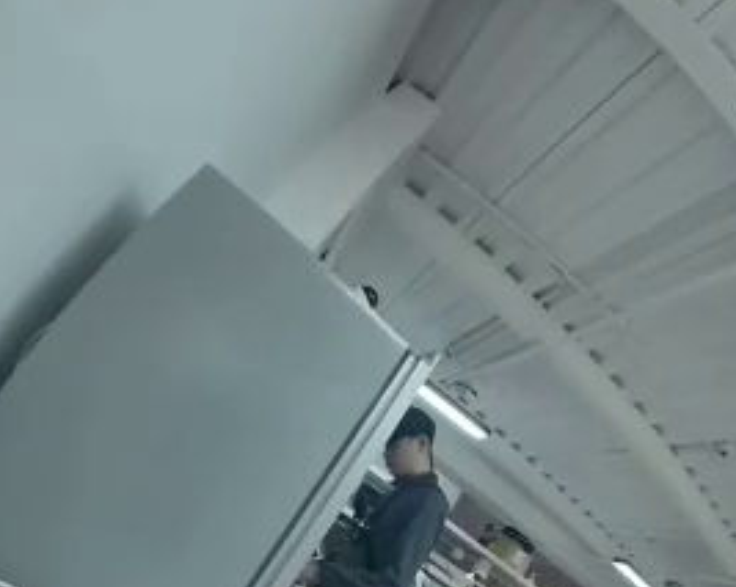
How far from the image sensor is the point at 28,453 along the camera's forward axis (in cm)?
45.3

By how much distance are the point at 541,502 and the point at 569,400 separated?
1.569m

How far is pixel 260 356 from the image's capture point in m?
0.663

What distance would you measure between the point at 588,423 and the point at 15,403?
3.414 meters

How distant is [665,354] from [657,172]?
1085 millimetres

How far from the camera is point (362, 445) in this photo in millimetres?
692

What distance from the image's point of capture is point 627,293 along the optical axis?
216.3cm

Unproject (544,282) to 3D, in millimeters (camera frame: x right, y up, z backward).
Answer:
(1030, 102, -2472)

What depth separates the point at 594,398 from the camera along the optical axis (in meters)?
2.517

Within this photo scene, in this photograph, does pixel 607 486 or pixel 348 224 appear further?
pixel 607 486

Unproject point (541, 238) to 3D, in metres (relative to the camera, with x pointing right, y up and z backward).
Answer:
(0.929, 0.329, -2.304)

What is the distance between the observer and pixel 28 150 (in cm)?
46.5

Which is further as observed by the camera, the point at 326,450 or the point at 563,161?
the point at 563,161

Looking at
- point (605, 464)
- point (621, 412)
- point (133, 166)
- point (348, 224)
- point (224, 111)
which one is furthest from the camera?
point (605, 464)

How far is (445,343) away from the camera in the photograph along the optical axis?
3434 millimetres

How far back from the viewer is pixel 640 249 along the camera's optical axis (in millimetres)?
1968

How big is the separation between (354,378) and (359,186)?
3.700ft

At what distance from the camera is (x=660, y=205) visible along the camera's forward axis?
1.784 m

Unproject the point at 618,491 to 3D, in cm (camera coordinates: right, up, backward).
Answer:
(235.1, -161.9, -322.3)

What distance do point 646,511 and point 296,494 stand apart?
4019 millimetres

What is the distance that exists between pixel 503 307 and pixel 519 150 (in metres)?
0.913

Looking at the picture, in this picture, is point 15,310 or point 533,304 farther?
point 533,304

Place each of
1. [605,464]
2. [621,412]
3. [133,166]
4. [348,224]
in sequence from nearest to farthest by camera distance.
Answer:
1. [133,166]
2. [348,224]
3. [621,412]
4. [605,464]
